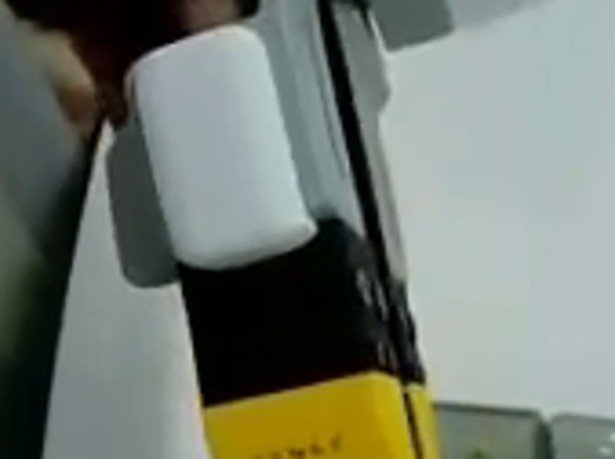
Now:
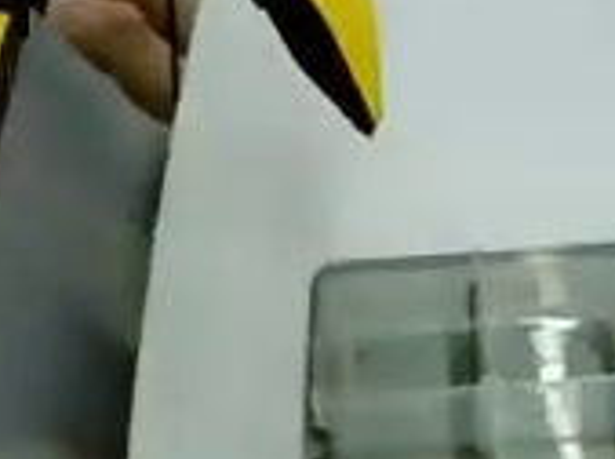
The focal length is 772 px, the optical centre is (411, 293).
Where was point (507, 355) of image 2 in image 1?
out of view
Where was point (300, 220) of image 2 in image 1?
hidden
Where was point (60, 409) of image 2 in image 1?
out of view
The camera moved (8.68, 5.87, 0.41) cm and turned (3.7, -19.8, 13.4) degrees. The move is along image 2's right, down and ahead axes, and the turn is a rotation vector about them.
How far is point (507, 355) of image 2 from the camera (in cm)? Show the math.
Match in image 1: out of view, so can't triangulate
Depth: about 29.4 cm
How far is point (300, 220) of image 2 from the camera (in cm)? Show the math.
Match in image 1: hidden, so can't triangulate
Depth: about 33.7 cm
